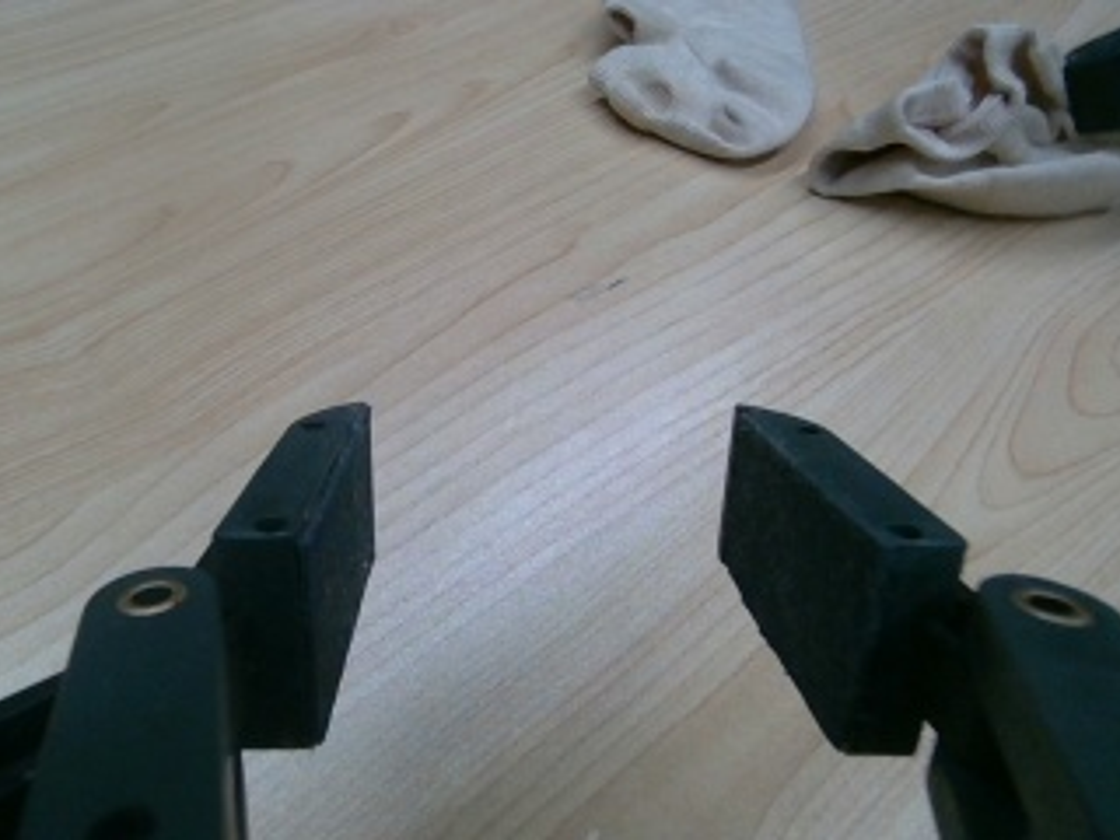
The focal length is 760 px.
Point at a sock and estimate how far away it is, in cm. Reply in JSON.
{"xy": [705, 82], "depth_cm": 27.0}
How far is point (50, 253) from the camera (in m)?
0.233
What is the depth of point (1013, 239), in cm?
23.5
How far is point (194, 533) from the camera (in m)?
0.173
